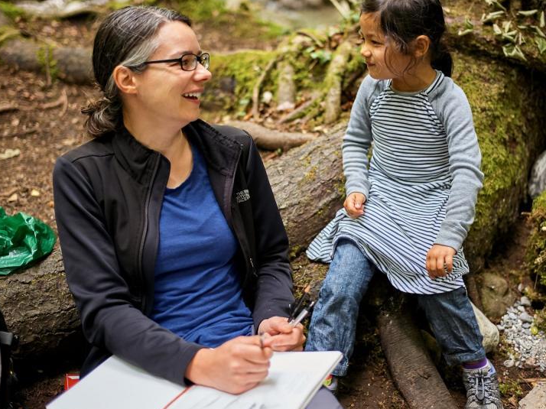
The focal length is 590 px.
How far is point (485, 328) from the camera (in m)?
3.39
